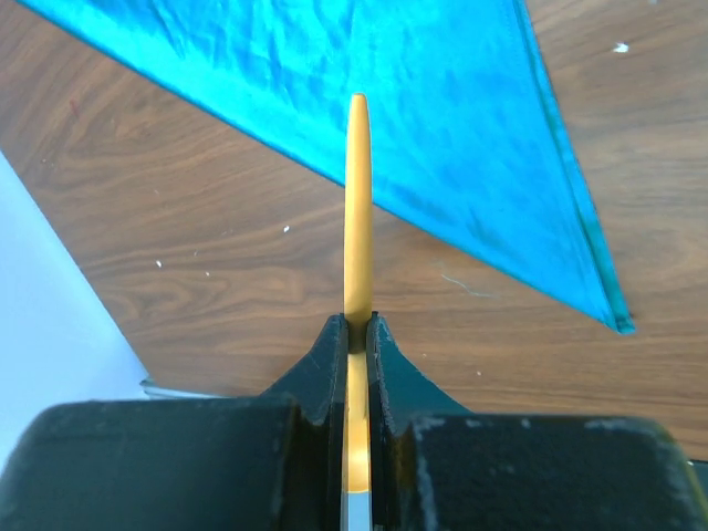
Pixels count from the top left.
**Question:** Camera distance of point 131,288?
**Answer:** 60.9 cm

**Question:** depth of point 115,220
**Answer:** 53.7 cm

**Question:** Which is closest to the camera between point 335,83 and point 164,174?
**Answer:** Point 335,83

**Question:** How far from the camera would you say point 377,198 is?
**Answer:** 32.4 cm

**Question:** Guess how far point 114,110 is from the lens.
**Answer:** 42.9 cm

